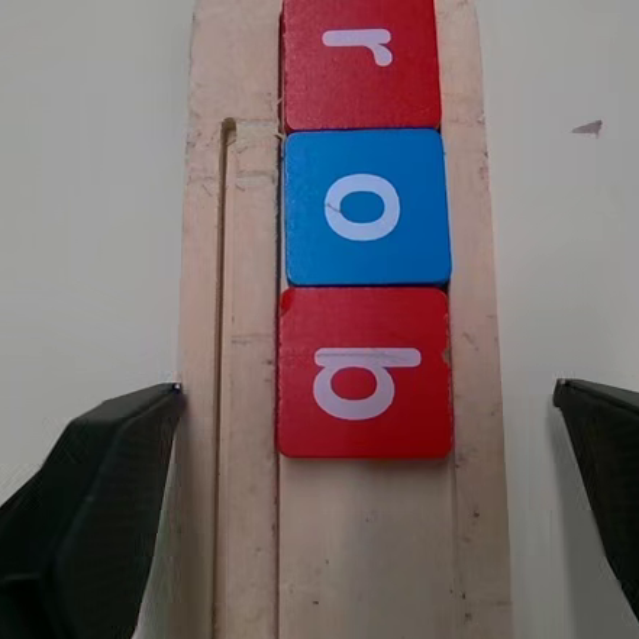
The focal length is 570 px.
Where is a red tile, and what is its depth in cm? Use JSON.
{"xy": [380, 83], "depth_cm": 10.8}
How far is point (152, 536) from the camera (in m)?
0.091
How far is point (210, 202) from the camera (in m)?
0.109
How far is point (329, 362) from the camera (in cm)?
9.7
